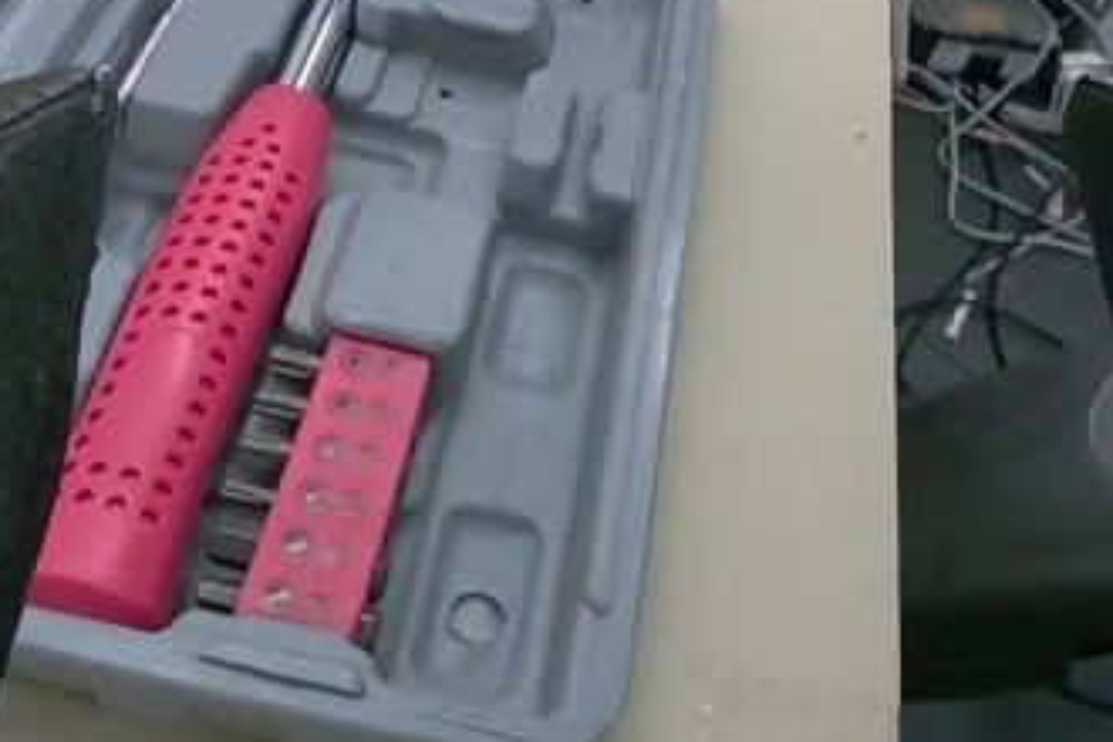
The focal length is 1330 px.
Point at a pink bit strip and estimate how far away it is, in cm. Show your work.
Pixel: (328, 473)
Opposite edges: (283, 468), (395, 506)
Apparent size = √((395 - 283)² + (506 - 468)²) = 118 px
Physical size ≈ 1.7 cm
Distance = focal length · physical size / apparent size = 1330 · 1.7 / 118 = 19.2 cm
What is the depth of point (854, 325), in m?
0.25
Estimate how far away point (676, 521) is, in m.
0.21
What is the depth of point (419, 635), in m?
0.19
